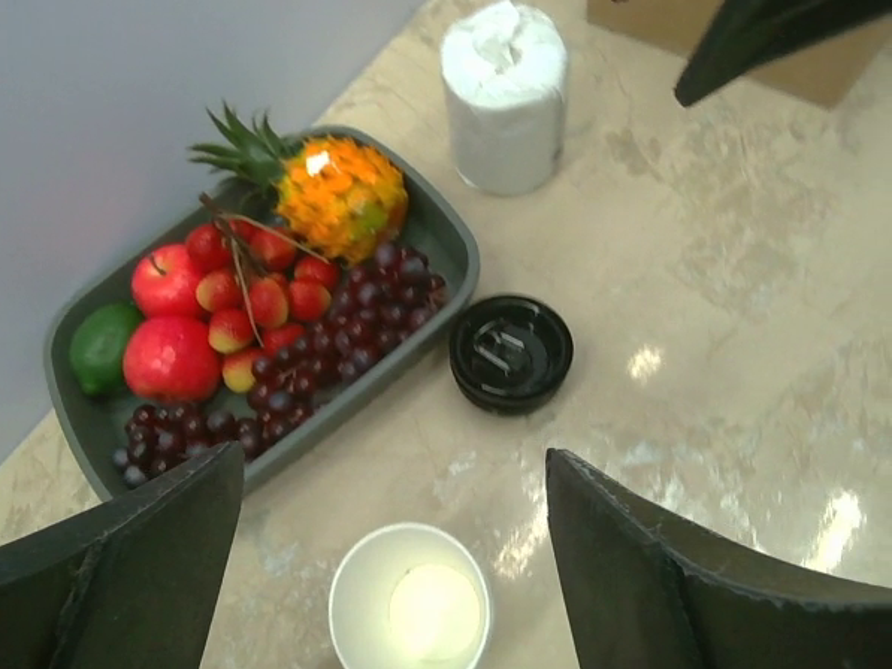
- the white roll at <505, 60> fingertip range: 0.416 metres
- the grey fruit tray at <93, 424> distance from fingertips: 0.434 metres
- the black lid at <511, 344> lateral position vs fingertips: Right 0.077 metres
- distance from camera to the black lid at <511, 344>: 0.448 metres
